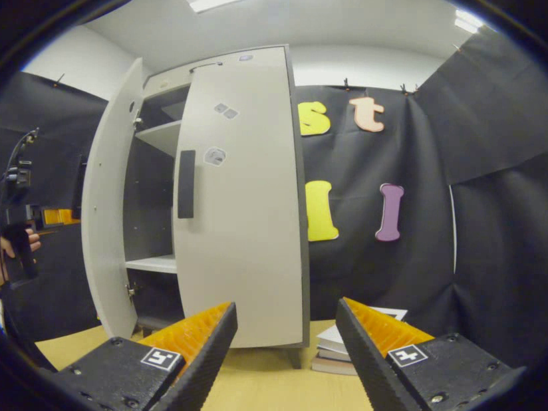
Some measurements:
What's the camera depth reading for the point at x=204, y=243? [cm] 41.4 centimetres.
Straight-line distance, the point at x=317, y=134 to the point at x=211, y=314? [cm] 100.9 centimetres
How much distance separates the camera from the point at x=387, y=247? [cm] It's roughly 85.3 centimetres from the lens.
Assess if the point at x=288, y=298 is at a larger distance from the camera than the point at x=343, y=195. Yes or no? no
